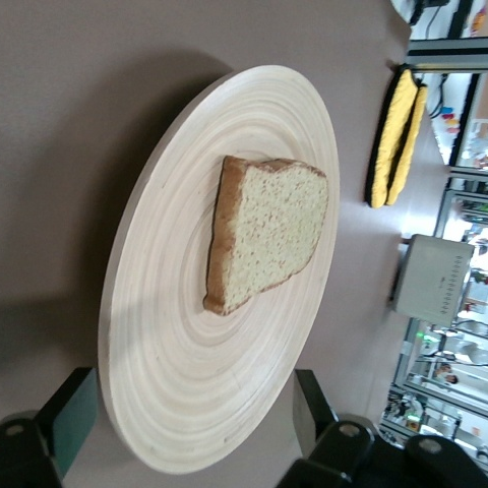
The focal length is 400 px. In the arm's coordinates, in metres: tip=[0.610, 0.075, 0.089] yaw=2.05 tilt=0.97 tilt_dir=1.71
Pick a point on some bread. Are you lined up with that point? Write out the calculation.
Bread: at (270, 205)
Going straight down, the gripper lands at: (109, 353)
Error right in the image ≈ 0.168 m
Error up in the image ≈ 0.037 m
Image right, in the arm's axes = (cos(yaw), sin(yaw)) = (cos(2.05), sin(2.05)) = (-0.461, 0.887)
Image up, in the arm's axes = (-sin(yaw), cos(yaw)) = (-0.887, -0.461)
Move = error right × image right + error up × image up = 0.168 × (-0.461, 0.887) + 0.037 × (-0.887, -0.461) = (-0.110, 0.132) m
Target = tip + move = (0.610, 0.075) + (-0.110, 0.132) = (0.500, 0.207) m
Distance to move = √((-0.110)² + 0.132²) = 0.172 m
Lined up (within 0.02 m)? 0.172 ≥ 0.02, so no
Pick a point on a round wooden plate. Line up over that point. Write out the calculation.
Round wooden plate: at (193, 376)
Going straight down, the gripper lands at: (109, 353)
Error right in the image ≈ 0.092 m
Error up in the image ≈ -0.086 m
Image right, in the arm's axes = (cos(yaw), sin(yaw)) = (cos(2.05), sin(2.05)) = (-0.461, 0.887)
Image up, in the arm's axes = (-sin(yaw), cos(yaw)) = (-0.887, -0.461)
Move = error right × image right + error up × image up = 0.092 × (-0.461, 0.887) + (-0.086) × (-0.887, -0.461) = (0.034, 0.121) m
Target = tip + move = (0.610, 0.075) + (0.034, 0.121) = (0.644, 0.196) m
Distance to move = √(0.034² + 0.121²) = 0.126 m
Lined up before the move (within 0.02 m)? 0.126 ≥ 0.02, so no
